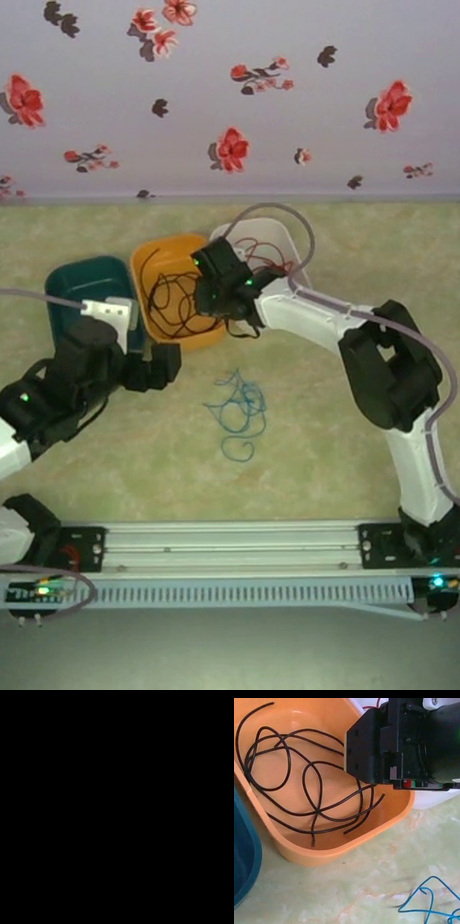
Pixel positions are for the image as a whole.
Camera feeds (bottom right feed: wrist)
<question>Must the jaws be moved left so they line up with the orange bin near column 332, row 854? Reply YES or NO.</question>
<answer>YES.</answer>
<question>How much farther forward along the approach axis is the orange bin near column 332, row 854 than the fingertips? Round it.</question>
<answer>Approximately 0.13 m.</answer>
